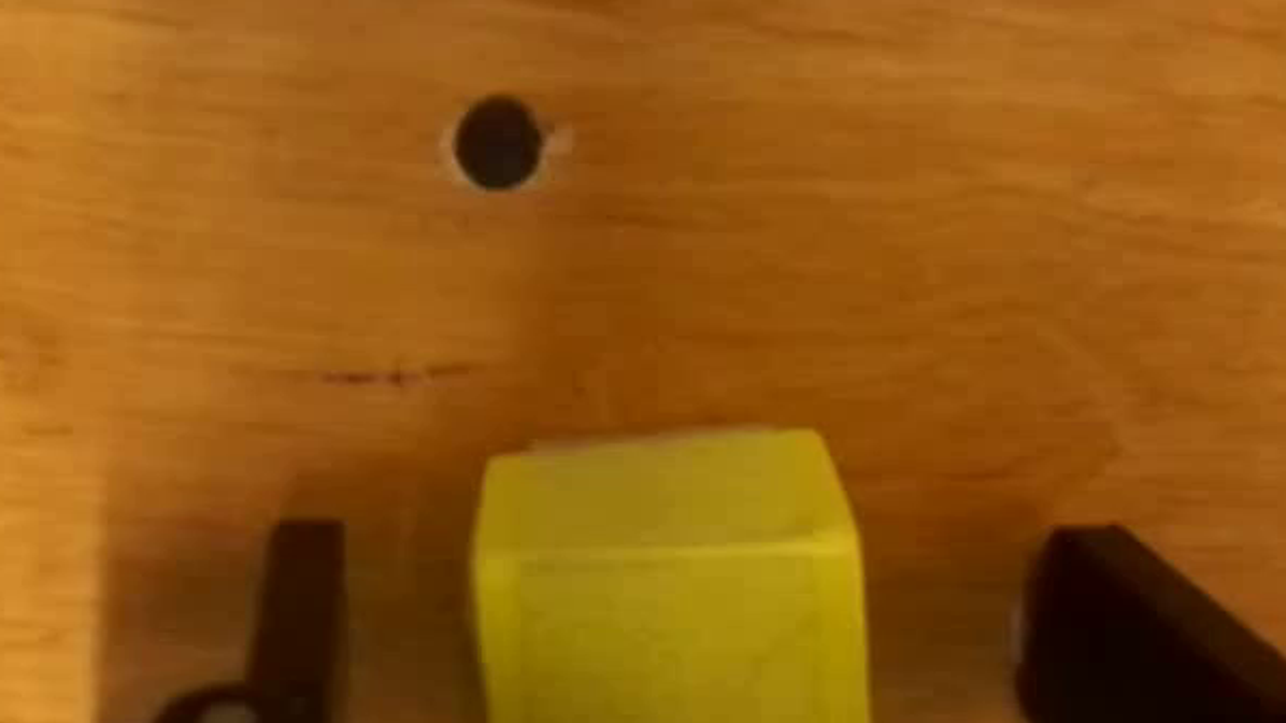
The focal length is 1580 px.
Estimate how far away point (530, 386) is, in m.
0.171
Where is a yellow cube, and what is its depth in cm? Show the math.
Pixel: (678, 670)
Edges: (476, 651), (865, 626)
Apparent size = √((865 − 476)² + (651 − 626)²) = 390 px
True size ≈ 3.6 cm
Depth = focal length × true size ÷ apparent size = 1580 × 3.6 ÷ 390 = 14.6 cm
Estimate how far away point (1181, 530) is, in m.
0.166
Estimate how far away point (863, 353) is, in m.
0.167
